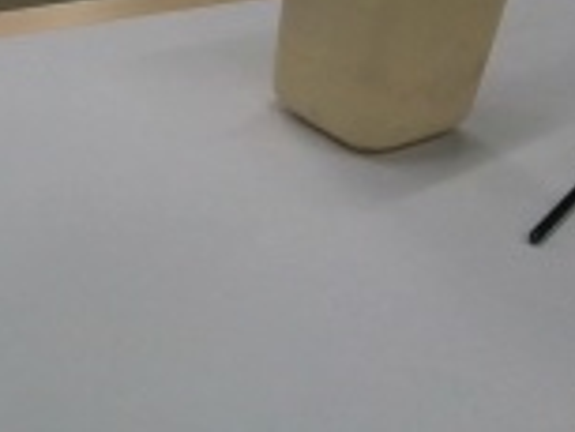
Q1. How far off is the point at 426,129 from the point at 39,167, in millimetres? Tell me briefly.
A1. Roughly 188 millimetres in a straight line.

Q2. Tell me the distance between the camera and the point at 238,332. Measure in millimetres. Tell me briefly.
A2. About 278 millimetres from the camera.

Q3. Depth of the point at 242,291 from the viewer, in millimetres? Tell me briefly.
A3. About 299 millimetres.

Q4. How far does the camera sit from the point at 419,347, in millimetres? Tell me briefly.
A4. Depth: 289 millimetres.

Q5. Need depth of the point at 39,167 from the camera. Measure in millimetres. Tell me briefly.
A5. The point at 39,167 sits about 351 millimetres away.

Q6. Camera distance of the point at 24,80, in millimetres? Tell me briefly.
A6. 425 millimetres or so.

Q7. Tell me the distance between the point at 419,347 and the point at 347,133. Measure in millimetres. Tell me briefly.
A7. approx 142 millimetres

